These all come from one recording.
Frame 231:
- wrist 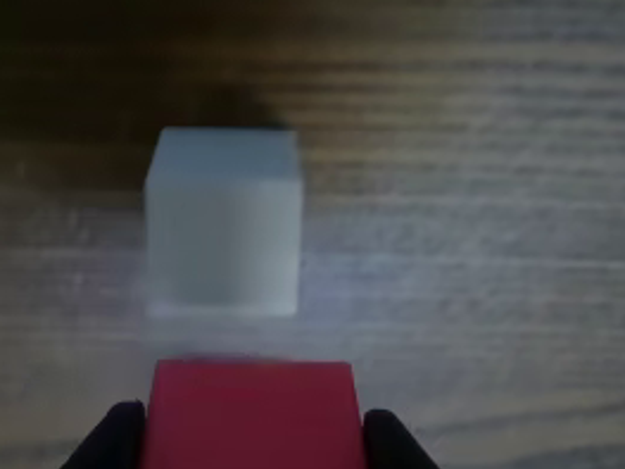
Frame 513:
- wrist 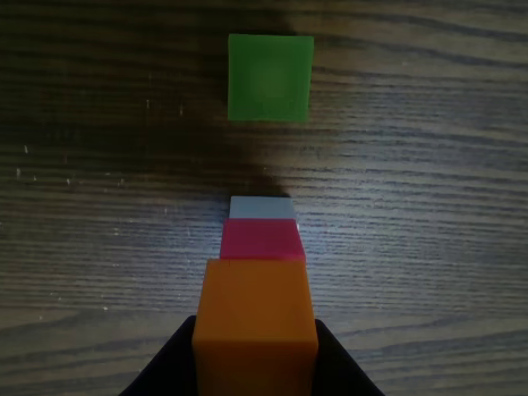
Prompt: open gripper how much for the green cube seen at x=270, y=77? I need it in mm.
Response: 26

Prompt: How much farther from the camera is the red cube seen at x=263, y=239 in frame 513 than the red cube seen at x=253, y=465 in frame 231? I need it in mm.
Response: 31

